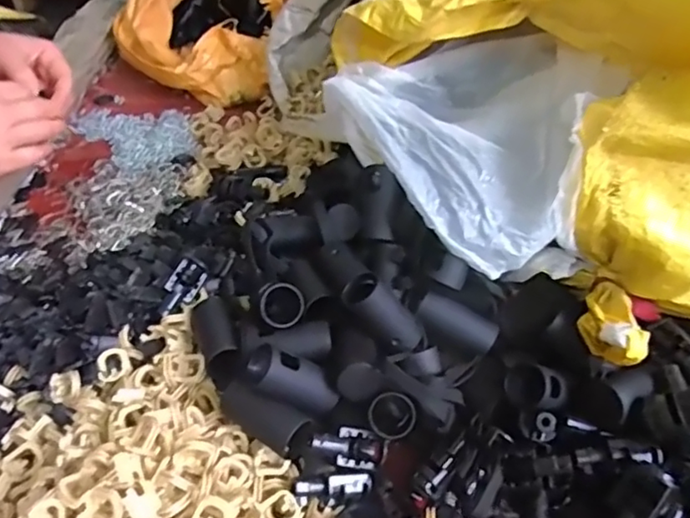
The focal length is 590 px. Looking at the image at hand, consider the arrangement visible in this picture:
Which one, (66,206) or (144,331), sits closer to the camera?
(144,331)

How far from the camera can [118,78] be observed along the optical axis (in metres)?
0.767

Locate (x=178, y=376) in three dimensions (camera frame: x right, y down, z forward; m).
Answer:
(-0.124, 0.087, 0.438)

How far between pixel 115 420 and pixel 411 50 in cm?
35.7

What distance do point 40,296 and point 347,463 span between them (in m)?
0.303

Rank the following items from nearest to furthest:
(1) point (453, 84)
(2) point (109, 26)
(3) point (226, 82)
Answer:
1. (1) point (453, 84)
2. (3) point (226, 82)
3. (2) point (109, 26)

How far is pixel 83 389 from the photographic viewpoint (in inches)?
16.93

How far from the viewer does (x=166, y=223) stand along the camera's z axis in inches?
21.61

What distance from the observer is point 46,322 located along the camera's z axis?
0.467m

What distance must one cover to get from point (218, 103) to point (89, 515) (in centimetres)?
47.9

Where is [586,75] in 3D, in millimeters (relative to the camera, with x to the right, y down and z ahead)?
(179, -136, 437)

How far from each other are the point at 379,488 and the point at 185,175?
0.385 metres

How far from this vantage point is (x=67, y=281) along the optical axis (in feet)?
1.688

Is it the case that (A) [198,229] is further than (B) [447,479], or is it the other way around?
(A) [198,229]

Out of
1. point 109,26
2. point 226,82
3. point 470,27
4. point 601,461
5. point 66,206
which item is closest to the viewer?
point 601,461

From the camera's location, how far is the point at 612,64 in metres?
0.436

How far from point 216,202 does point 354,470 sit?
0.281m

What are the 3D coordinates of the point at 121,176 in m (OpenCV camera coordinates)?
(-0.237, -0.087, 0.625)

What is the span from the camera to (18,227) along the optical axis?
591mm

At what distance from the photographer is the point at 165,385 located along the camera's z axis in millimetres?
432

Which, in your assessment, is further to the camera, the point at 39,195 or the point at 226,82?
the point at 226,82

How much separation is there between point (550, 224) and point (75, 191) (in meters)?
0.476

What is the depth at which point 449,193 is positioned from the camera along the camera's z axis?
0.419 metres
